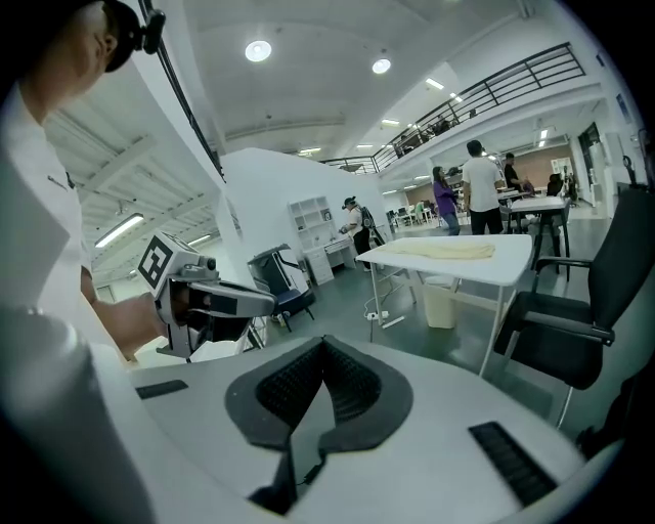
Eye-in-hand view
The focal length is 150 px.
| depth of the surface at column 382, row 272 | 9.5 feet. |
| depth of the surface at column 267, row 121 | 15.7 feet. |
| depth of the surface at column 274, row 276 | 7.4 feet. |
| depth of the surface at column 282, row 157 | 11.4 feet. |
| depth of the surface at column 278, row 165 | 11.3 feet. |
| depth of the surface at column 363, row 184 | 14.4 feet. |
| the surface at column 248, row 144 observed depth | 18.8 feet. |
